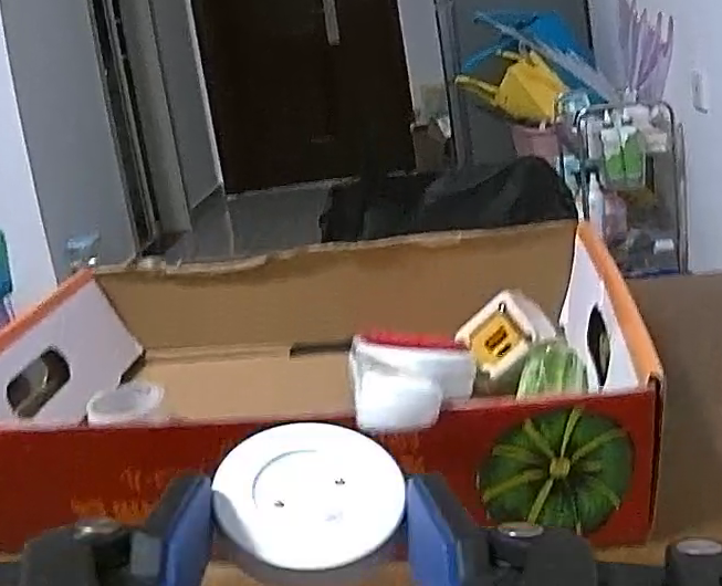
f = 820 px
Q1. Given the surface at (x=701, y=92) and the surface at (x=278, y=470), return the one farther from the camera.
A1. surface at (x=701, y=92)

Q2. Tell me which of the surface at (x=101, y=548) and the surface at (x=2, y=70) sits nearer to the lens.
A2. surface at (x=101, y=548)

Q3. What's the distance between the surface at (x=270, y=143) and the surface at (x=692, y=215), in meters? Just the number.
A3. 3.34

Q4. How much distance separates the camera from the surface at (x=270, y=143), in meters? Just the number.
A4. 4.88

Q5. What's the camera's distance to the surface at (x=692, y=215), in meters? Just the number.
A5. 1.90

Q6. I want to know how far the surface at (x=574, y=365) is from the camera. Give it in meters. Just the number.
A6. 0.40

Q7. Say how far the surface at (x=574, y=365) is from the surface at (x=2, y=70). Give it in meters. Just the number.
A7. 2.67

